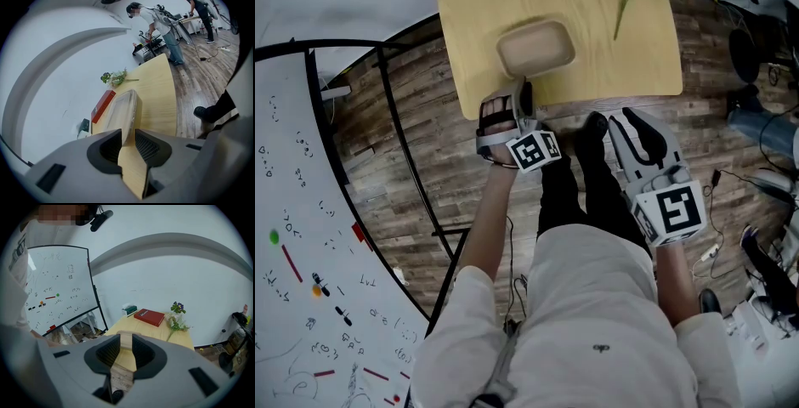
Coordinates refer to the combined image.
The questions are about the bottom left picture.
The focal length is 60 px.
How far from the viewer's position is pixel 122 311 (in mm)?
620

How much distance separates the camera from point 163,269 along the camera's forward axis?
46.5cm

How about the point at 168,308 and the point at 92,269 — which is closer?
the point at 168,308

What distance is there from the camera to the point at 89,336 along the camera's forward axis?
4.131 feet

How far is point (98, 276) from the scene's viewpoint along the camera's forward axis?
0.827 meters

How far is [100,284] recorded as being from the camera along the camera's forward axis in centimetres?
86.2

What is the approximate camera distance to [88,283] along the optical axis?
655 millimetres

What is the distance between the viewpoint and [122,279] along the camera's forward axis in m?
0.684

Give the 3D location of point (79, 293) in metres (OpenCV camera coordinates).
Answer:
(-0.530, -0.135, 0.572)

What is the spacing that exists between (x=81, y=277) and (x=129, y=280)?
0.563 meters

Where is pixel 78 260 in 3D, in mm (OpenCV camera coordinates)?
(-568, -527, 488)

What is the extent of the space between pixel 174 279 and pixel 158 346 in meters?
0.640

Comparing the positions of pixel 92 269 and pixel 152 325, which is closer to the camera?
pixel 152 325

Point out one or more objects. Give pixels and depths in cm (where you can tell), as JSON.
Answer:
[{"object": "stand", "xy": [55, 292]}, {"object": "small green box", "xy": [129, 309], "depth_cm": 59.9}, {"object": "red book", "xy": [148, 316], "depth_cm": 49.0}]

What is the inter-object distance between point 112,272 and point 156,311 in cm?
72.9

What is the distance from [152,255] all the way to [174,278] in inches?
12.24

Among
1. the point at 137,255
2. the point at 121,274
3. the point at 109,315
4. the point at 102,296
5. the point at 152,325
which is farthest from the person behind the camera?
the point at 109,315

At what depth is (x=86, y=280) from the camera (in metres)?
0.628
